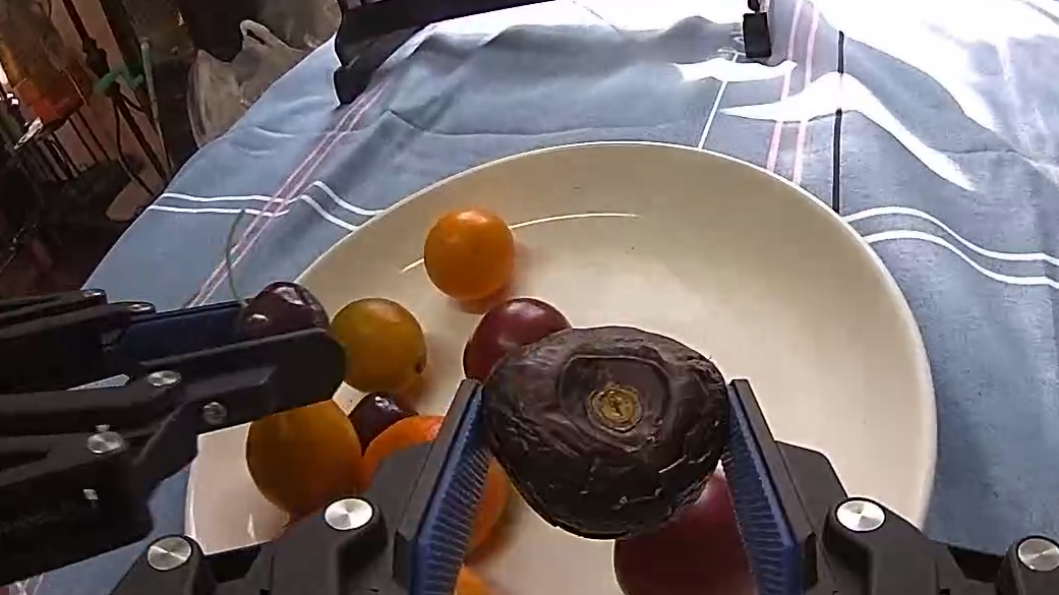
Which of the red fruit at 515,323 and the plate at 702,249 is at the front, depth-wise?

red fruit

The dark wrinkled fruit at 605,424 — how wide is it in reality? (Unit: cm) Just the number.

4.3

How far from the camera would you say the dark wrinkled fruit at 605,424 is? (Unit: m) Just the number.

0.104

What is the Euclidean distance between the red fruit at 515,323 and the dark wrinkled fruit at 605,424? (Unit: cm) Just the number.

9.7

